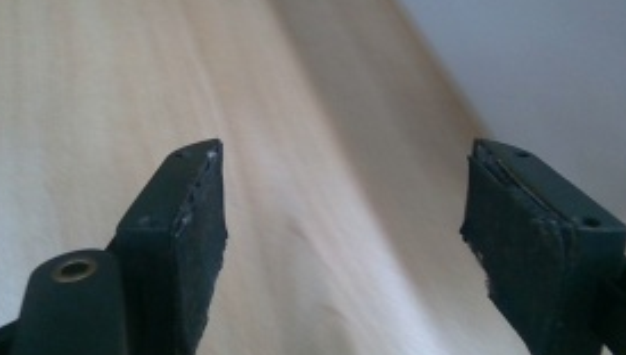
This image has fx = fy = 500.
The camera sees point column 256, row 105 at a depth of 19.7cm.
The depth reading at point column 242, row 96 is 19.9cm.
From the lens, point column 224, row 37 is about 21.2cm away.
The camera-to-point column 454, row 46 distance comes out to 21.7cm.
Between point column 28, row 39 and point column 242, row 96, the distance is 9.6cm.
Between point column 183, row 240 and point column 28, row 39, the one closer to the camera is point column 183, row 240.
